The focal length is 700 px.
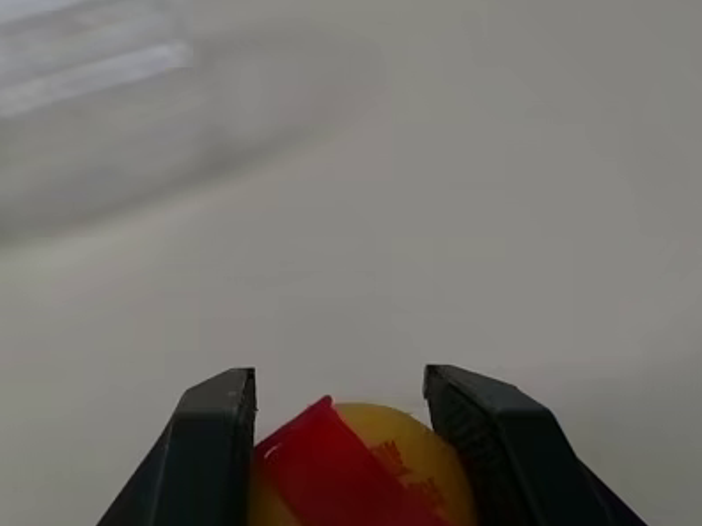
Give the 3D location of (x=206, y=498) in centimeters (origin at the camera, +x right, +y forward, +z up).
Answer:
(-1.3, 6.1, -2.2)

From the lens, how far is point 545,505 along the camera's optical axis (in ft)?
0.21

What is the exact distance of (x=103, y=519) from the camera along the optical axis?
6.2 cm

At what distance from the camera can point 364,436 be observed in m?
0.08

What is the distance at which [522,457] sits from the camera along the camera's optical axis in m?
0.07

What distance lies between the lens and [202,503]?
0.200 ft

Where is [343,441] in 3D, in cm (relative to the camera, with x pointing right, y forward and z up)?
(-0.1, 7.6, -2.0)

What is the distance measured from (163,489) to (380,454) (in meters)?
0.02

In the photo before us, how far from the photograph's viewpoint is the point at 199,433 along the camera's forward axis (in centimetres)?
6.9

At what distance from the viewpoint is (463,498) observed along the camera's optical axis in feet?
0.24

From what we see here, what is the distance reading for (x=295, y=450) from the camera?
7.7cm

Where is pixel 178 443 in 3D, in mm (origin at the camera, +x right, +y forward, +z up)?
(-17, 68, -18)

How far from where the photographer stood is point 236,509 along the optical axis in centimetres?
6.6
